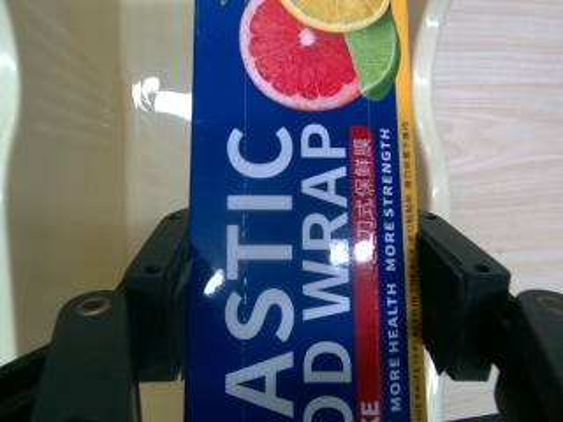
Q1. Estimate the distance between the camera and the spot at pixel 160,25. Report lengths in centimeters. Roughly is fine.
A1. 27 centimeters

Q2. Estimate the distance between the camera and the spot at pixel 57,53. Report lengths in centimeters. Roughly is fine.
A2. 16 centimeters

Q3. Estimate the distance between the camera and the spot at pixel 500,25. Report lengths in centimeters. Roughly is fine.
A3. 31 centimeters

